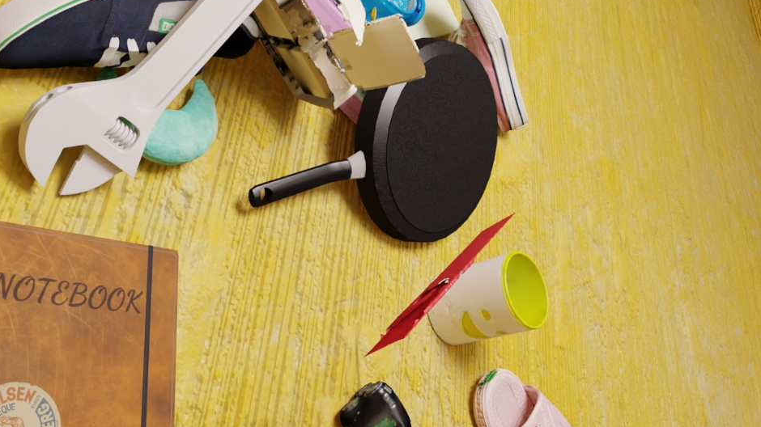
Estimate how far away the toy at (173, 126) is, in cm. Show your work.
Opposite edges: (96, 80), (202, 80)
Real span ≈ 8.6 cm
Span in pixels = 202 - 96 = 106 px
Focal length ≈ 740 px
Depth = focal length × real span / span in pixels = 740 × 8.6 / 106 = 60.0 cm
